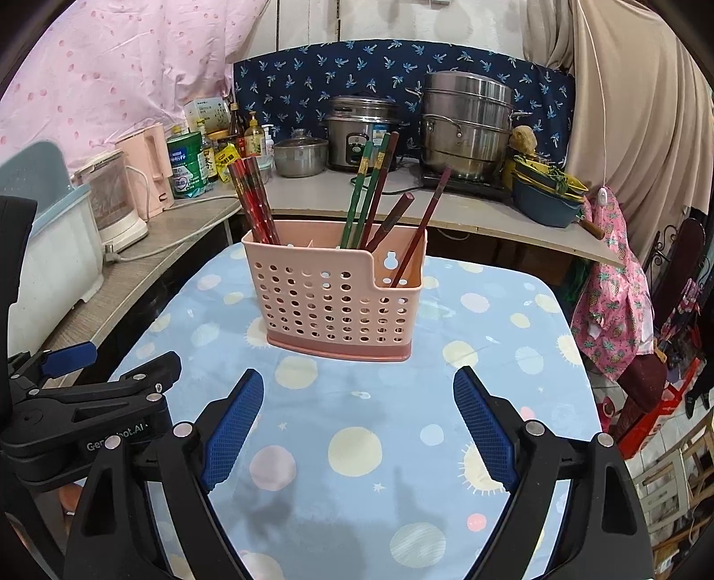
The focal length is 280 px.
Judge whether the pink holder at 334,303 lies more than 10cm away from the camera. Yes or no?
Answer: yes
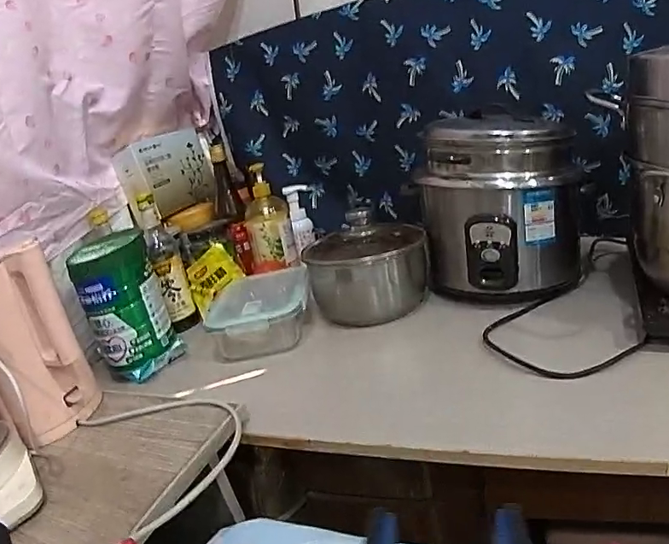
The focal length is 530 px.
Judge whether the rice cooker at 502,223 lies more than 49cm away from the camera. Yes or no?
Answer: yes
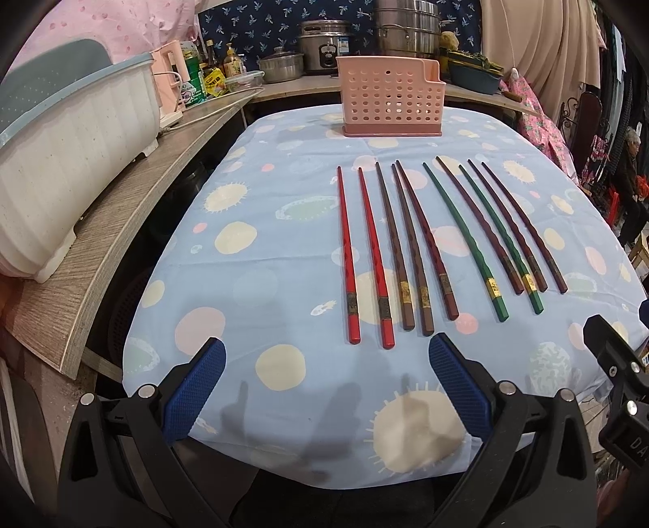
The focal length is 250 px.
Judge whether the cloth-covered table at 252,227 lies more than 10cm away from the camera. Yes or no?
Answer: yes
